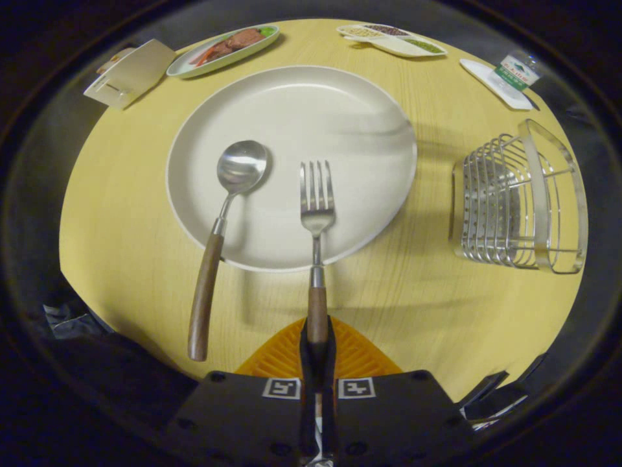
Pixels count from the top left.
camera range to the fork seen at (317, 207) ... 0.158 metres
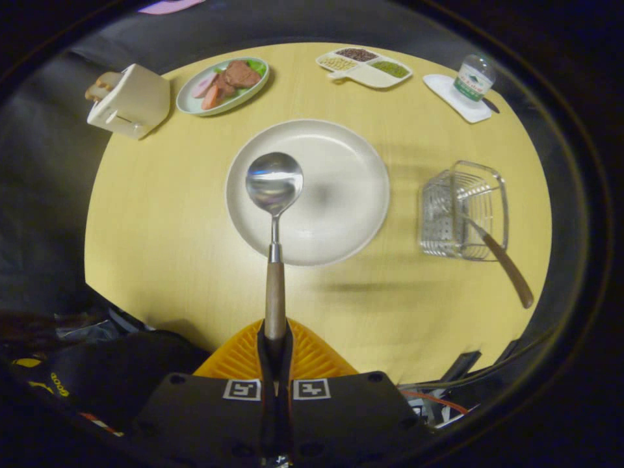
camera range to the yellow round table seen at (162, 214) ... 0.292 metres
